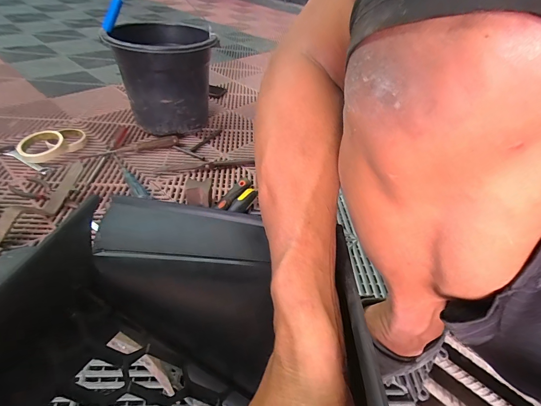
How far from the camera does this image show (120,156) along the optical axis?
29.74 inches

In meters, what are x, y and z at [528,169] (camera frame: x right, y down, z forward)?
(0.101, -0.013, 0.119)

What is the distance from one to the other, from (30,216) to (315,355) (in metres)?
0.627

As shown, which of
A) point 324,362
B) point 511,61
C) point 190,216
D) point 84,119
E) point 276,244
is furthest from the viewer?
point 84,119

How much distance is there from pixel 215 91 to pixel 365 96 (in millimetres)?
1103

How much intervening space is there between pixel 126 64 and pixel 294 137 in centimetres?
67.1

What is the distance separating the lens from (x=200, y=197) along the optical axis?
597 millimetres

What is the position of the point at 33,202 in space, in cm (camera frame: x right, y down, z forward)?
(-47.7, -0.1, 61.1)

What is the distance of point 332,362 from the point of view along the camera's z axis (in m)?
0.165

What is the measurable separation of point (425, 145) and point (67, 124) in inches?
40.05

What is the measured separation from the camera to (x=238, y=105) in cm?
107.9

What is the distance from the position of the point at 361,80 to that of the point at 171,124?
774 mm

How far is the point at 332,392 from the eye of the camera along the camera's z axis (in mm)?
159

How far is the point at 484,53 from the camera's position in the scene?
0.301 ft

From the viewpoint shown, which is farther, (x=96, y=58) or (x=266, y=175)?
(x=96, y=58)

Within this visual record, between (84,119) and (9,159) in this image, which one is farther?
(84,119)

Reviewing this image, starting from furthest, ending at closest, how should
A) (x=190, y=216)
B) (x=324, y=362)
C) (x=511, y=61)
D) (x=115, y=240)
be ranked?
1. (x=190, y=216)
2. (x=115, y=240)
3. (x=324, y=362)
4. (x=511, y=61)

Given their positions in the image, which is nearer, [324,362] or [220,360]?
[324,362]

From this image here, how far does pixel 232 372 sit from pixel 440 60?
0.821ft

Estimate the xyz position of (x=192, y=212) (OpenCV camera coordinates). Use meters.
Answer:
(-0.068, 0.008, 0.265)

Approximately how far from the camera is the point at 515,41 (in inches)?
3.42

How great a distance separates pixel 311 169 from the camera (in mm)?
217

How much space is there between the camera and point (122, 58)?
2.324 ft
